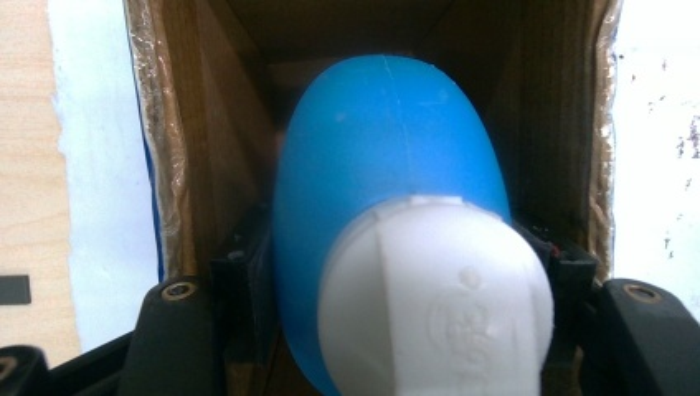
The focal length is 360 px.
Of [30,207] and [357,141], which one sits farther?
[30,207]

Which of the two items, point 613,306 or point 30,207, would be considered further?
point 30,207

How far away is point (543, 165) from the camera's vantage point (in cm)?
9.5

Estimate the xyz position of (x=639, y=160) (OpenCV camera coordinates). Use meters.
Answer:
(0.205, -0.027, 0.251)

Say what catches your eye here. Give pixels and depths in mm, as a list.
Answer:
- white cap [433, 301]: 52 mm
- blue bottle [388, 155]: 66 mm
- box [170, 124]: 74 mm

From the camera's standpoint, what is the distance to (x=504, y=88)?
95 mm

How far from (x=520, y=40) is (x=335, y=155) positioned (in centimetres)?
7.4

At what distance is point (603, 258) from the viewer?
67mm

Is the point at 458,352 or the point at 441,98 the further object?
the point at 441,98

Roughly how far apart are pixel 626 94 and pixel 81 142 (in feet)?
1.219

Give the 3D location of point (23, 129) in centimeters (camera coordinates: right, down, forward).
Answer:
(-22.0, -4.7, 23.9)

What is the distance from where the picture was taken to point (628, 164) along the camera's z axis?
25.1 centimetres

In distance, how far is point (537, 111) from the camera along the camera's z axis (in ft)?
0.318

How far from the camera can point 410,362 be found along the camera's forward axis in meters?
0.050

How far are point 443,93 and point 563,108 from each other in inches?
1.38

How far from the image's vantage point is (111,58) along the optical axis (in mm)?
231

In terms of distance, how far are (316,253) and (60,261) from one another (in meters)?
0.270

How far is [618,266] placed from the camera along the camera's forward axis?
258mm
